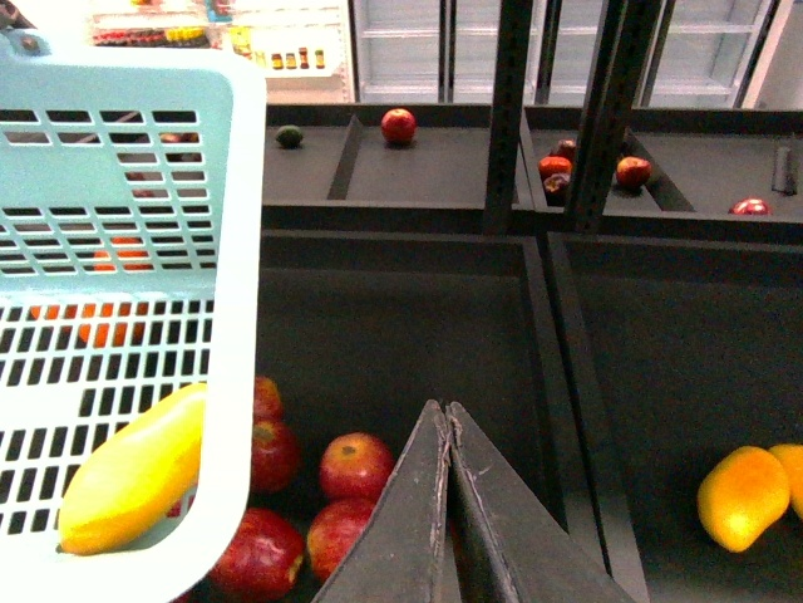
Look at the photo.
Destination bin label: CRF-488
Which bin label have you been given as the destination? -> The destination bin label is CRF-488.
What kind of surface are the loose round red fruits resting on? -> They are resting in dark, shallow display bins.
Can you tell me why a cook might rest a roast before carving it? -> Resting lets the juices settle back into the meat, so less is lost when it is cut.
What is the full left/right, up/down, forward/back move of the jaws toward the mango near column 132, row 471? -> Left: 16.4 cm, down: 15.6 cm, forward: 12.4 cm
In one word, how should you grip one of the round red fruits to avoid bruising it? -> Gently
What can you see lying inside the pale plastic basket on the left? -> A long, rounded yellow fruit is lying in the basket.
